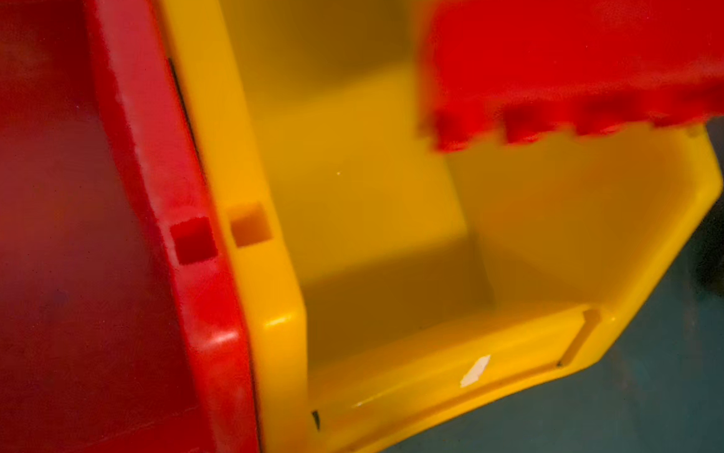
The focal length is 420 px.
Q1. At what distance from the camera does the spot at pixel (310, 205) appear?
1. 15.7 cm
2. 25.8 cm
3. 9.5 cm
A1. 1. 15.7 cm

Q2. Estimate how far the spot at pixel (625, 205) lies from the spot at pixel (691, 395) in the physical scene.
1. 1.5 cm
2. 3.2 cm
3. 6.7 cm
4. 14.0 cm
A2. 4. 14.0 cm

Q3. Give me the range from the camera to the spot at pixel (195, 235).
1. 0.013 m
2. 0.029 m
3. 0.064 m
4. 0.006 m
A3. 3. 0.064 m

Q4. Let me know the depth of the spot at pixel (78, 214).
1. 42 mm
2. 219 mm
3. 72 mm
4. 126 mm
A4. 4. 126 mm

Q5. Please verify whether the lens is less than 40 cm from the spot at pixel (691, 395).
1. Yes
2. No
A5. 1. Yes

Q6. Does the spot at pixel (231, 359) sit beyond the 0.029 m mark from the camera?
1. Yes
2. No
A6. 1. Yes

